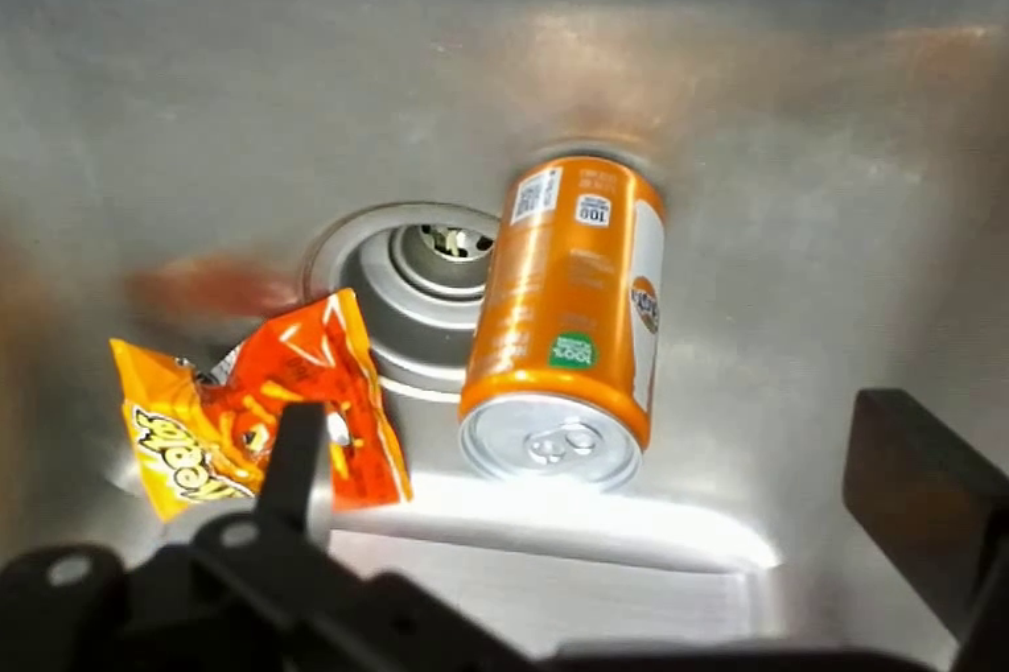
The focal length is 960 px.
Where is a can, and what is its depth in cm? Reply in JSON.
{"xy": [559, 289], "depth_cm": 29.0}
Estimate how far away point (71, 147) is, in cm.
35.9
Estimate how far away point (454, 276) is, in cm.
45.1
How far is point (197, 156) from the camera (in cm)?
35.8
